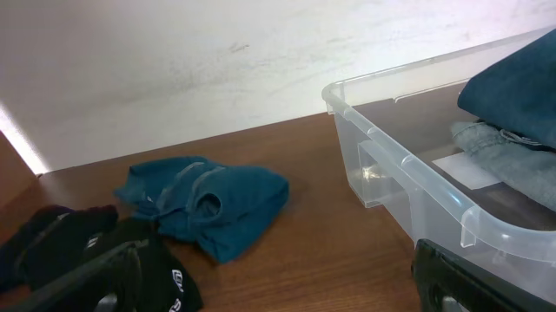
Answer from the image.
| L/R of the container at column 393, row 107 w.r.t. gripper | right |
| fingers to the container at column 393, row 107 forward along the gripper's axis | 28.9cm |
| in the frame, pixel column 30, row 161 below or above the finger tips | above |
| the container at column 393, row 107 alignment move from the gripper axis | 14.9cm to the right; 3.2cm down |
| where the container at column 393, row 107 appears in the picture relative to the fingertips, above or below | above |
